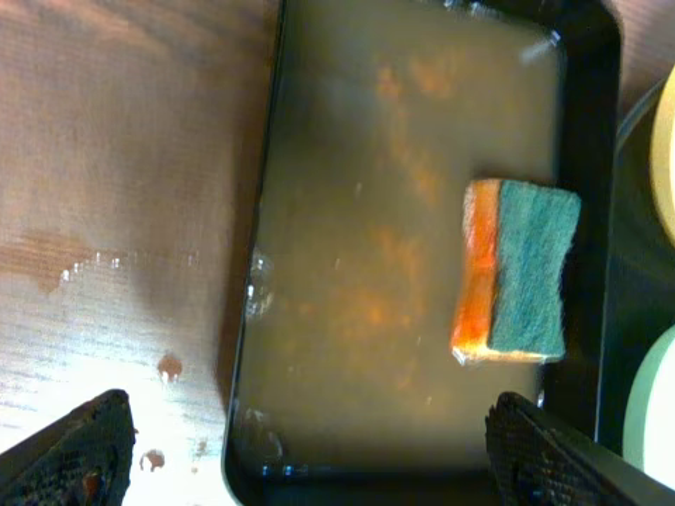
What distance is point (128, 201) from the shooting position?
8.00 inches

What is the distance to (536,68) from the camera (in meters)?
0.274

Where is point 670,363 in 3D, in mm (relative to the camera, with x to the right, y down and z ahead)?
(195, 65, 277)

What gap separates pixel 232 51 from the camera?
221 mm

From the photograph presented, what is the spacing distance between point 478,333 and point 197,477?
15.3 cm

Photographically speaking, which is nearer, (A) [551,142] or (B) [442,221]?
(B) [442,221]

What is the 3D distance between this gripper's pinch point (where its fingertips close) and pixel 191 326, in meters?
0.131

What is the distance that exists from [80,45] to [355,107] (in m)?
0.132

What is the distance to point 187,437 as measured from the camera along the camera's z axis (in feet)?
0.682

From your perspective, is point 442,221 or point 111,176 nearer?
point 111,176

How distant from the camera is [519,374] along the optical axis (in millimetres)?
264

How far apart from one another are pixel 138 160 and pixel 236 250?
0.061m

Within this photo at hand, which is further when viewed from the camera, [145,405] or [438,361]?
[438,361]

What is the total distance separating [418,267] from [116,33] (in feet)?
0.610

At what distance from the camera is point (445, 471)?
247 millimetres

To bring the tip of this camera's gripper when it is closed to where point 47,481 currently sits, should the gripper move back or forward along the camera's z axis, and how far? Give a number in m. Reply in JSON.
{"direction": "back", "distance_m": 0.030}

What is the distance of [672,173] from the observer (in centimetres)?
27.6

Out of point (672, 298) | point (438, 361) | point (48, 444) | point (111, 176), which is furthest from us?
point (672, 298)

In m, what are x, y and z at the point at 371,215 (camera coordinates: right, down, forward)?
(0.017, -0.019, 0.238)

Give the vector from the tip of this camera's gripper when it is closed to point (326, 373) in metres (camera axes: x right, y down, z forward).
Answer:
(0.001, 0.026, 0.133)

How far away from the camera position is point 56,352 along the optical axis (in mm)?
191

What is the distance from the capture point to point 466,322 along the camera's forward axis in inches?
9.62

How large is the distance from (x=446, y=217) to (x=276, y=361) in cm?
11.9

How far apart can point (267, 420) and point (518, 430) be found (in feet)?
0.513

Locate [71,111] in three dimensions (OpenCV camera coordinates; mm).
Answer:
(-119, -63, 197)

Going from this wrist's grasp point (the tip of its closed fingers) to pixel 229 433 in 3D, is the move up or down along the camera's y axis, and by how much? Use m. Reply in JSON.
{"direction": "down", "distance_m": 0.047}

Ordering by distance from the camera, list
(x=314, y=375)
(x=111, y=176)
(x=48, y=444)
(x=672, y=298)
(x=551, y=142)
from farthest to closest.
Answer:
(x=672, y=298) → (x=551, y=142) → (x=314, y=375) → (x=111, y=176) → (x=48, y=444)
